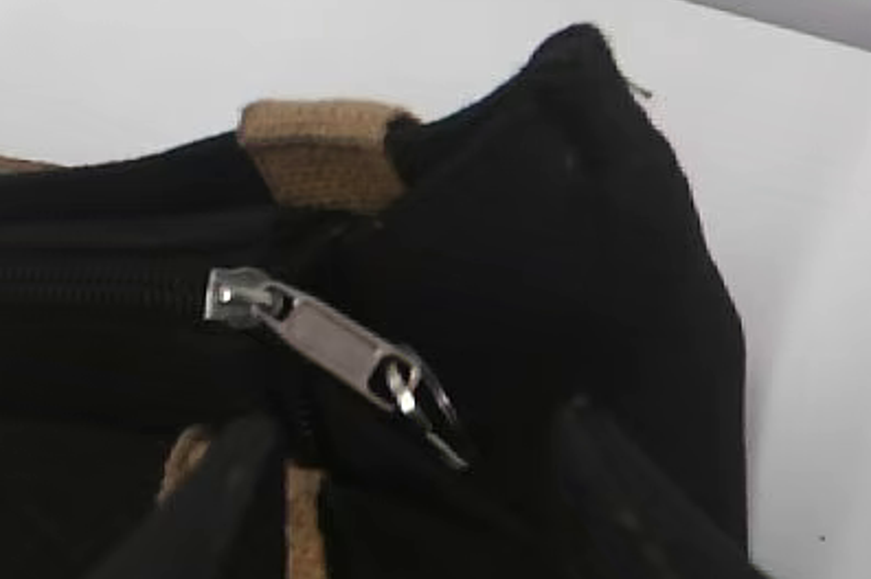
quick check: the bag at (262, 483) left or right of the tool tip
Left
